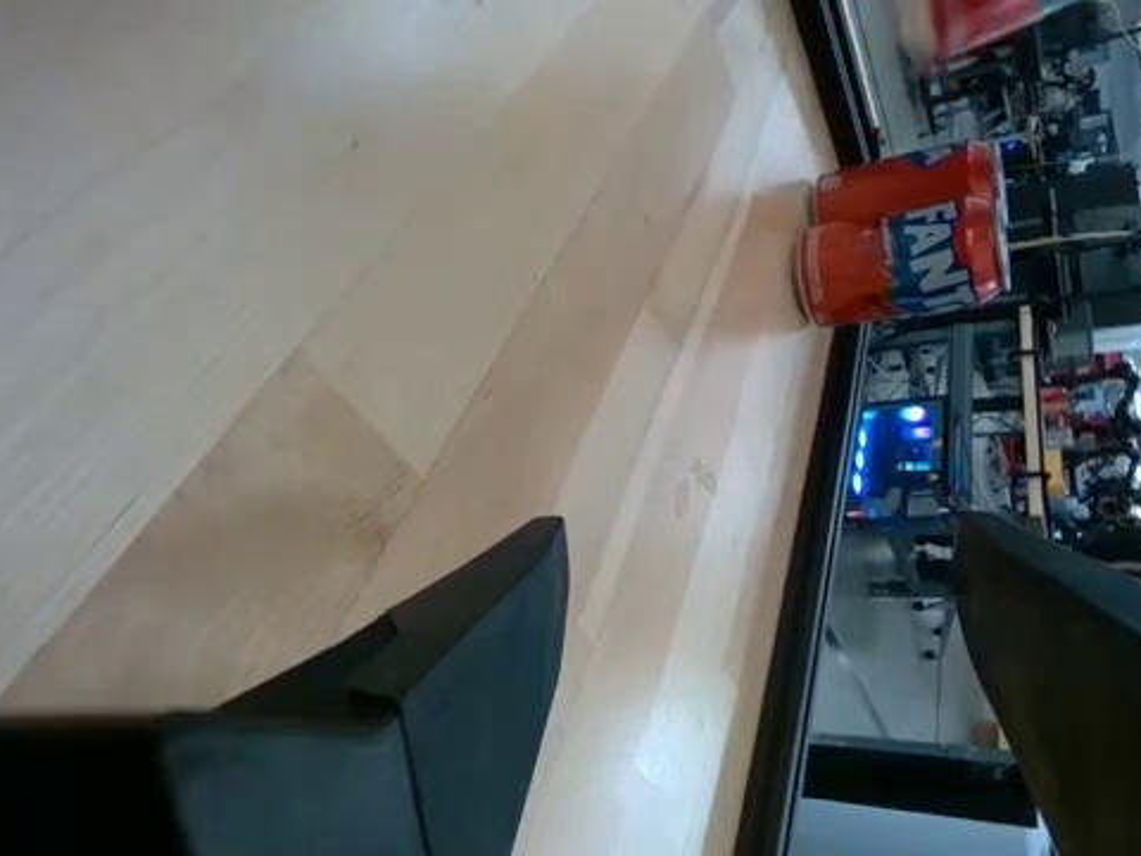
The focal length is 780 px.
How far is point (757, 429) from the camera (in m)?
0.432
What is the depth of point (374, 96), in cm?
20.7
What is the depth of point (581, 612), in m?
0.273
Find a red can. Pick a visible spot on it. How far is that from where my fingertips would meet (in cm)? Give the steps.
Where the fingertips would meet: at (743, 564), depth ≈ 10.9 cm
Red can: at (864, 193), depth ≈ 52.1 cm
Forward = object depth − fingertip depth = 52.1 − 10.9 = 41.2 cm
Right of the fingertips ≈ 12.1 cm
Down from the fingertips ≈ -17.7 cm
Straight-line distance = √(forward² + right² + down²) = √(41.2² + 12.1² + (-17.7)²) = 46.4 cm
